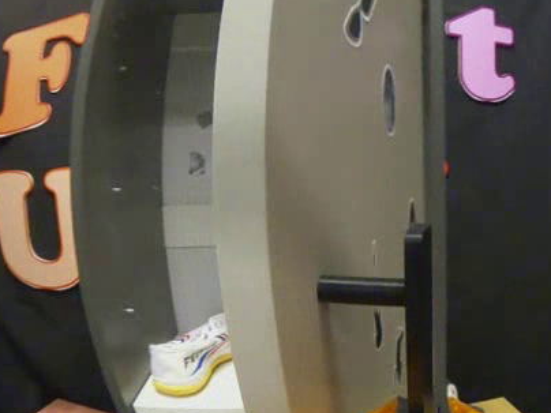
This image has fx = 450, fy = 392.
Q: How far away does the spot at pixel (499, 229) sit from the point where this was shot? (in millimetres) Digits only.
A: 919
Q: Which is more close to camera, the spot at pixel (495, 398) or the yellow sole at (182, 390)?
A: yellow sole at (182, 390)
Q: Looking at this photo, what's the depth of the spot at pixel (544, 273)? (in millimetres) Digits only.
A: 908
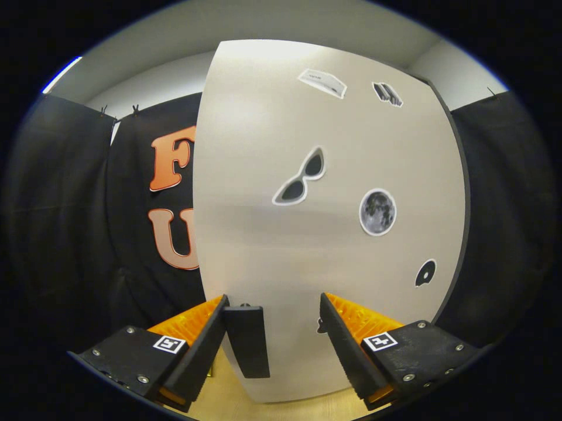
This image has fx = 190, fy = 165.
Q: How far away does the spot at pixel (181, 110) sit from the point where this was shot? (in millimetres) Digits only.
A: 805
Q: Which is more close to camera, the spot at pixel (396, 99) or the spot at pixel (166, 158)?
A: spot at pixel (396, 99)
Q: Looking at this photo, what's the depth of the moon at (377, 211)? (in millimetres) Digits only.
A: 167
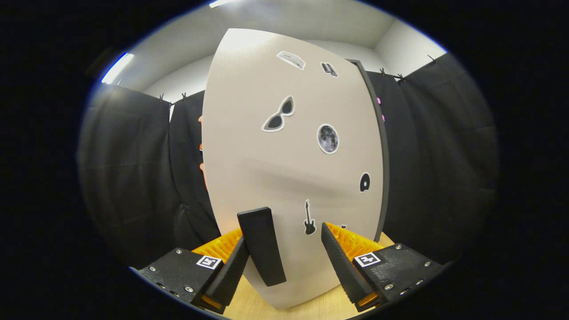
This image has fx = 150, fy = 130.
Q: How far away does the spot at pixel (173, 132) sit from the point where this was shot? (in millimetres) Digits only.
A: 910
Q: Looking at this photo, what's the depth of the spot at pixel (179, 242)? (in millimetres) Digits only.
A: 714
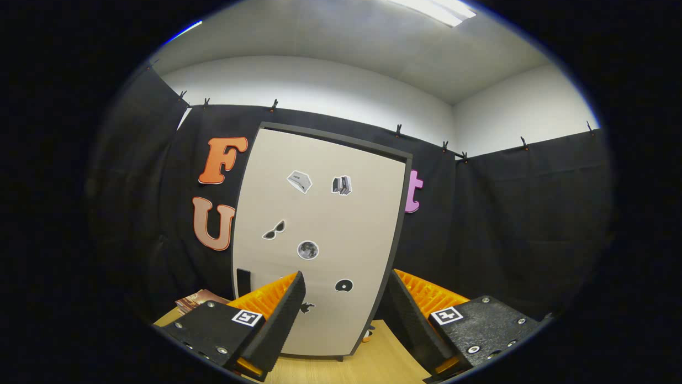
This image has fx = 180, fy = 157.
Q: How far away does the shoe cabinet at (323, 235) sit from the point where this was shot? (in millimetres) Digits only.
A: 367
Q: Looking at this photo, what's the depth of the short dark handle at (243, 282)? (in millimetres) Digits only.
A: 314
